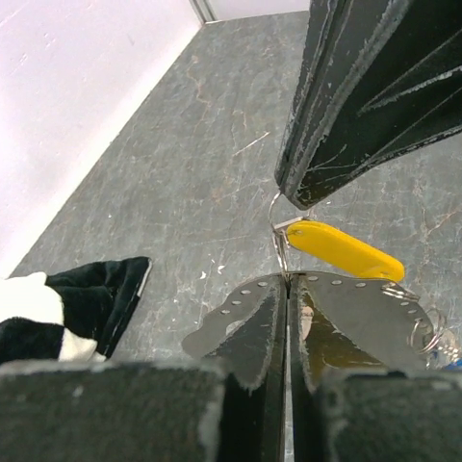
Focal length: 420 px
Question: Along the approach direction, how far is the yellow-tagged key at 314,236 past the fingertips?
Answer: 1.8 cm.

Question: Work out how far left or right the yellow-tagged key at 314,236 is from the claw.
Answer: 0.9 cm to the right.

